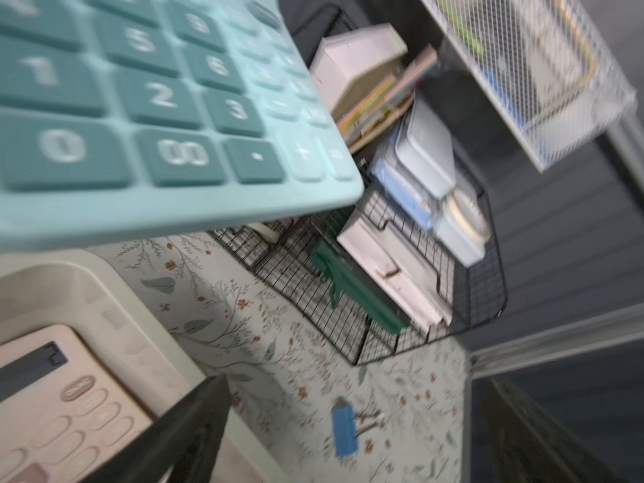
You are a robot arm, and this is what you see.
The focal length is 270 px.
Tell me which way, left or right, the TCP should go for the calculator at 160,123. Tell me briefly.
To center on the calculator at 160,123, the arm must translate left.
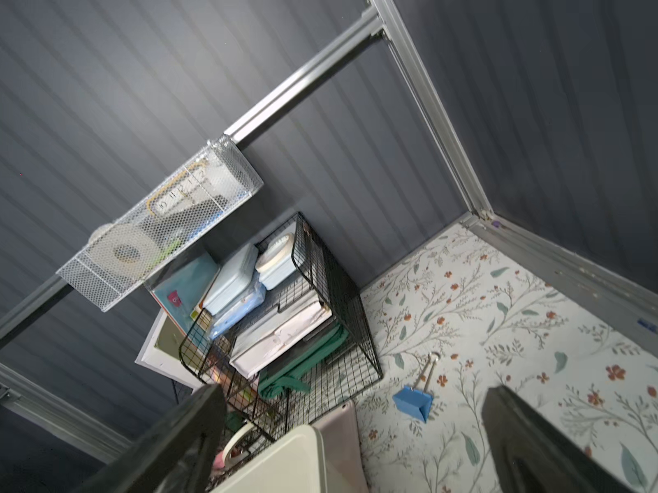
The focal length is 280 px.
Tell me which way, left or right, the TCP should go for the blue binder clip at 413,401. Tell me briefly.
To center on the blue binder clip at 413,401, the arm must translate right.
